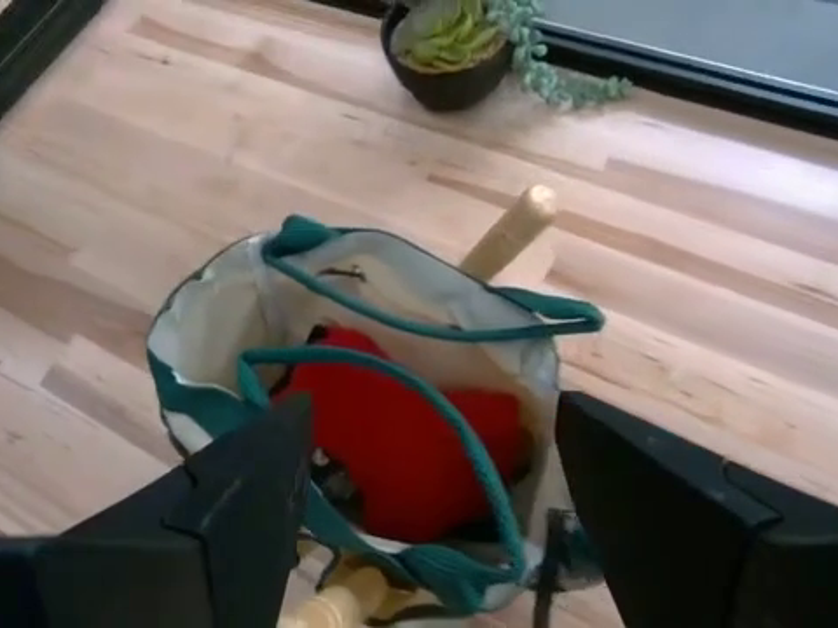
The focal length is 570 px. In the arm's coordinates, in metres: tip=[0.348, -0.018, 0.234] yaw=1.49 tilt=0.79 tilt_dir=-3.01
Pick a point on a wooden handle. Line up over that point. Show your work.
Wooden handle: at (514, 232)
Going straight down, the gripper lands at: (494, 510)
Error right in the image ~ 0.019 m
Error up in the image ~ 0.097 m
Image right, in the arm's axes = (cos(yaw), sin(yaw)) = (cos(1.49), sin(1.49)) = (0.081, 0.997)
Image up, in the arm's axes = (-sin(yaw), cos(yaw)) = (-0.997, 0.081)
Move = error right * image right + error up * image up = 0.019 * (0.081, 0.997) + 0.097 * (-0.997, 0.081) = (-0.095, 0.027) m
Target = tip + move = (0.348, -0.018) + (-0.095, 0.027) = (0.253, 0.009) m
Distance to move = sqrt((-0.095)**2 + 0.027**2) = 0.099 m
Lined up before moving (within 0.02 m)? 0.099 >= 0.02, so no
